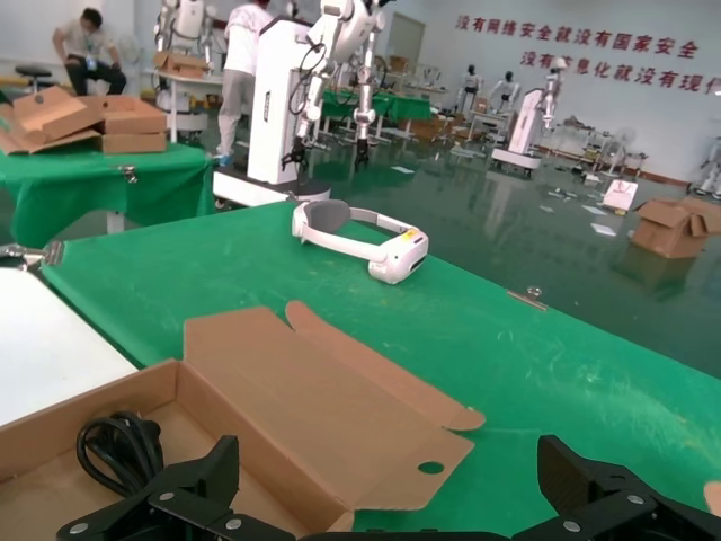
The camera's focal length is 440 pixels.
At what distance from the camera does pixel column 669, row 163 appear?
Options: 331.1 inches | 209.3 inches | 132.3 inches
209.3 inches
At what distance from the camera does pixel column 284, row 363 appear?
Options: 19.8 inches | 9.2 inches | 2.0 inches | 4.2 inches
19.8 inches
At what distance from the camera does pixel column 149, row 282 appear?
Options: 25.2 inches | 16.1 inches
25.2 inches
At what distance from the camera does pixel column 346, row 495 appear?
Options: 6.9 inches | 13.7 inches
13.7 inches
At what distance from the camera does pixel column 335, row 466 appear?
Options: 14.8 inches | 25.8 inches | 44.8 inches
14.8 inches
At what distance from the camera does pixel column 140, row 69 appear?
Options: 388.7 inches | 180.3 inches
180.3 inches
